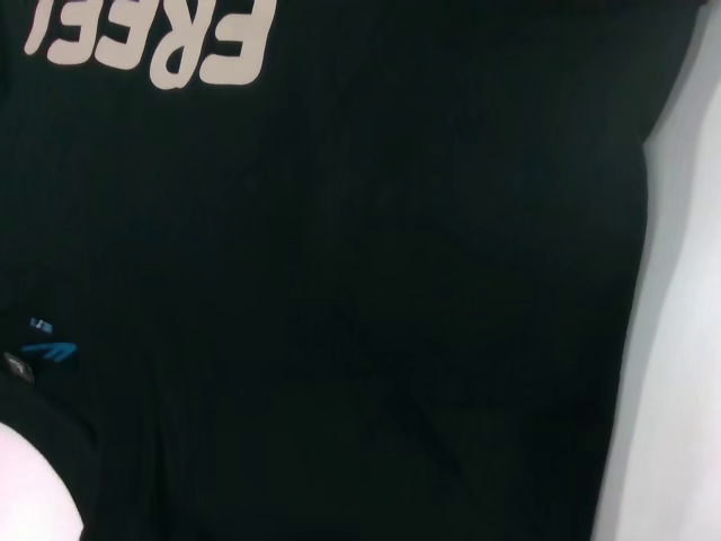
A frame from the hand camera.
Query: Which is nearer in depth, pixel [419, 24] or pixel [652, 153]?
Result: pixel [652, 153]
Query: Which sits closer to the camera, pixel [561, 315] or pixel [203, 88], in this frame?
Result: pixel [561, 315]
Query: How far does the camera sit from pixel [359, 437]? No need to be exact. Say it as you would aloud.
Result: twenty-five centimetres
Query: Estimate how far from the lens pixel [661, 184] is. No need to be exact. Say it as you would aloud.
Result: twenty-one centimetres
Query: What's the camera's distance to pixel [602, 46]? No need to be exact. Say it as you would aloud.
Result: twenty-three centimetres
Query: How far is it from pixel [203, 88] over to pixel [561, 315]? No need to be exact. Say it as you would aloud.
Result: nineteen centimetres
